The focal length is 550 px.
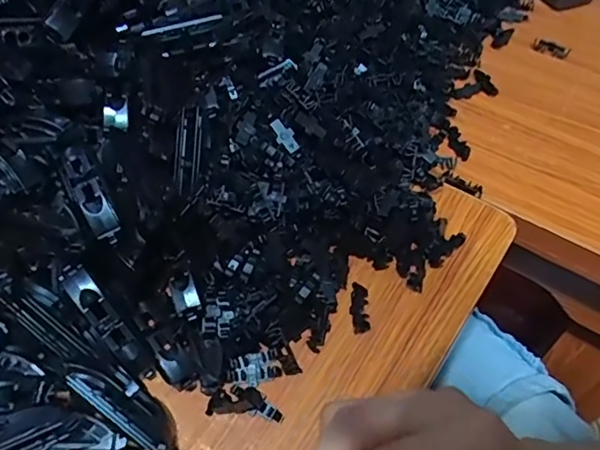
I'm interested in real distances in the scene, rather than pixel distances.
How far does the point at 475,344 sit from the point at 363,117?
0.265 meters

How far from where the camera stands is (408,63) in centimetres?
50.6

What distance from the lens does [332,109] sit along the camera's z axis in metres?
0.418

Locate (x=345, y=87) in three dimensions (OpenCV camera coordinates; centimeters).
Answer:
(3.6, -10.9, 43.4)

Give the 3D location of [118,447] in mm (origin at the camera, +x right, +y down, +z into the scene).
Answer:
(-96, 119, 293)

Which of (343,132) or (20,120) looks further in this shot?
(343,132)

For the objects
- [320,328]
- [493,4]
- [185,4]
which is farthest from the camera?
[493,4]

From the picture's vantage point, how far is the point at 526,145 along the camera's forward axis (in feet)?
1.561

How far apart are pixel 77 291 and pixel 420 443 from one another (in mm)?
211

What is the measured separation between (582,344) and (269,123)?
1.267ft

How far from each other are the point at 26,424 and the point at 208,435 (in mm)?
98

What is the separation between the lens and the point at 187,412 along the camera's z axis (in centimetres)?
33.1

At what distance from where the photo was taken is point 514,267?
49.7 centimetres

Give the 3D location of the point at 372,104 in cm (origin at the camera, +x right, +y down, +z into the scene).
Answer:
(5.8, -9.7, 43.9)

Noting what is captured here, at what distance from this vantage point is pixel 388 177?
410 millimetres

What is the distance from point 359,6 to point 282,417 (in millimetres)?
374

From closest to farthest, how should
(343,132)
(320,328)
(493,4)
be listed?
(320,328)
(343,132)
(493,4)

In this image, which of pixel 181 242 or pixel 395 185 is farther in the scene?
pixel 395 185

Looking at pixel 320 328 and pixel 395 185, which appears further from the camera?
pixel 395 185

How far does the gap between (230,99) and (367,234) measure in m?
0.142

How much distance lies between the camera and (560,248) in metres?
0.428

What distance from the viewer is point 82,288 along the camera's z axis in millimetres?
319

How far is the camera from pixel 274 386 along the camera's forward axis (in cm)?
34.2
